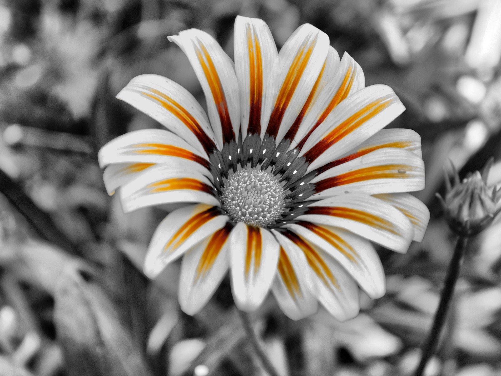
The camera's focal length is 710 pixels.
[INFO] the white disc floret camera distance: 0.19 m
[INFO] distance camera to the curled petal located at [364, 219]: 0.15 m
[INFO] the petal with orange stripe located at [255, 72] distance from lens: 0.17 m
